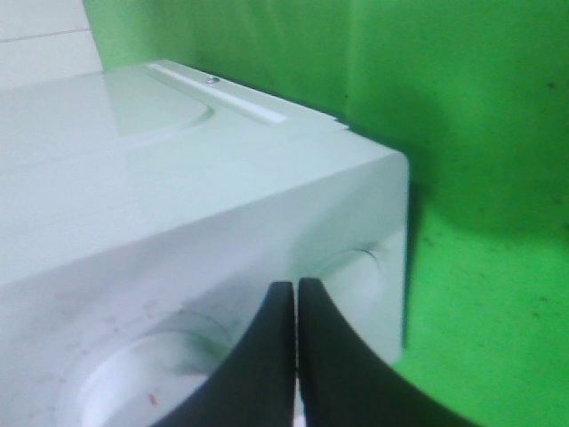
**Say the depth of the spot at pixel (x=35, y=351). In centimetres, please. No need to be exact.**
10 cm.

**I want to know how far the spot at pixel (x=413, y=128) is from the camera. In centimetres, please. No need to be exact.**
15 cm.

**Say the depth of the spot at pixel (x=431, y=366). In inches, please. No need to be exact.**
7 in.

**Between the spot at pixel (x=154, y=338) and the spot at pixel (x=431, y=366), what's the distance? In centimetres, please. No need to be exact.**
11 cm.

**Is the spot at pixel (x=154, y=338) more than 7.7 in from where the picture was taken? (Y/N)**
N.

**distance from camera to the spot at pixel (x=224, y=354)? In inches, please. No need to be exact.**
3 in.

